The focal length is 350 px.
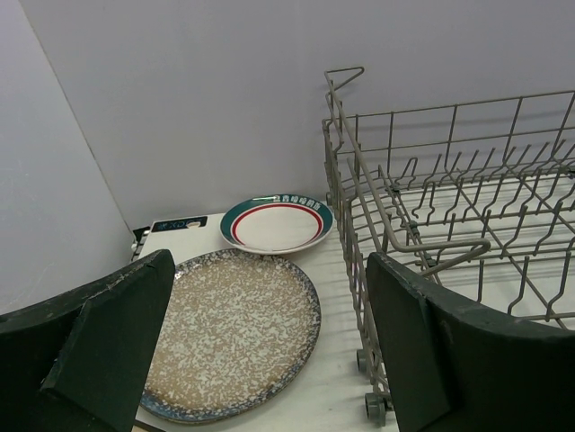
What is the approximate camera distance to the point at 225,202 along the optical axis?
704mm

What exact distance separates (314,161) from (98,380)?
0.599 meters

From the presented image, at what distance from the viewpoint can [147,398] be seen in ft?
1.317

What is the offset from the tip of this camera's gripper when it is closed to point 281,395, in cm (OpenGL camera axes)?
(0.7, -18.3, -24.9)

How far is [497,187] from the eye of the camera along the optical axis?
0.608m

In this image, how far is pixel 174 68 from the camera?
0.548 meters

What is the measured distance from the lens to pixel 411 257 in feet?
1.699

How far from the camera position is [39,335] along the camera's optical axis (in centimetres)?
7.0

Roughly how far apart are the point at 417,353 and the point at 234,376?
0.368 metres

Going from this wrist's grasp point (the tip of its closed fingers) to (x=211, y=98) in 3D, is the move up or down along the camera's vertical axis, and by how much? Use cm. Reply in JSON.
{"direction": "up", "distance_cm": 21.6}

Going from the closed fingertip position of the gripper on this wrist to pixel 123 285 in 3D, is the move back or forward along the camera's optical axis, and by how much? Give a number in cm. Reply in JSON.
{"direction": "back", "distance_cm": 4.4}

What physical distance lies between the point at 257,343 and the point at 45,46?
52.5 centimetres

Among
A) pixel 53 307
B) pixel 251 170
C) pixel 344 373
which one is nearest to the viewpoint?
pixel 53 307

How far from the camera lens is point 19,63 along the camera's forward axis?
464 millimetres

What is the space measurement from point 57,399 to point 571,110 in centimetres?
80.2

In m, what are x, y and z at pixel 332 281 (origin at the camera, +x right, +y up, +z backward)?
(0.078, -0.092, -0.528)

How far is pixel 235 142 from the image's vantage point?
629mm

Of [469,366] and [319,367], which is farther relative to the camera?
[319,367]

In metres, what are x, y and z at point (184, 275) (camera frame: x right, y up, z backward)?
(-0.152, -0.089, -0.560)

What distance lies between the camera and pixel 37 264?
44.7cm

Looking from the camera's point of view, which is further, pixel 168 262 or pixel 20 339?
pixel 168 262

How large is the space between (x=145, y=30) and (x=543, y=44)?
2.008 ft

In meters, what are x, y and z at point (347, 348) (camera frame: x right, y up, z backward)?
(0.083, -0.160, -0.436)

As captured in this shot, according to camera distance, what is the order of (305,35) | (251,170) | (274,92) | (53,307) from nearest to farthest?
(53,307), (305,35), (274,92), (251,170)

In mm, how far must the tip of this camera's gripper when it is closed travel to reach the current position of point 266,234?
477

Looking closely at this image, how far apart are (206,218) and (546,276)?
1.858ft

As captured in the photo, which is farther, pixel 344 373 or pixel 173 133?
pixel 173 133
